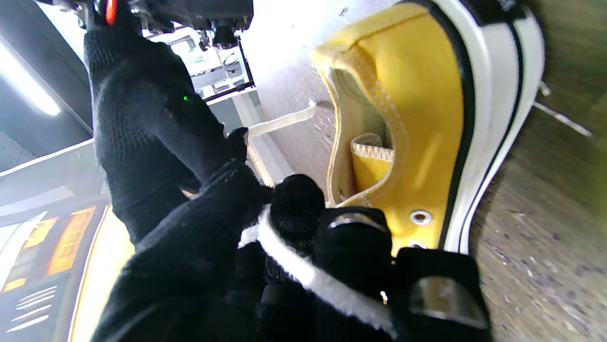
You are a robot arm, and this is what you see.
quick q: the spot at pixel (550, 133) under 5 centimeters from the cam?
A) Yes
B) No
B) No

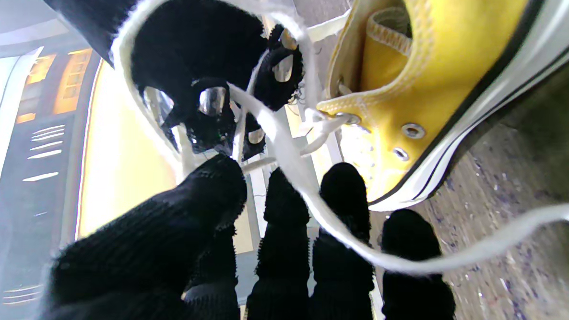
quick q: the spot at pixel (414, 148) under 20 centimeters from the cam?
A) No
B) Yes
B) Yes

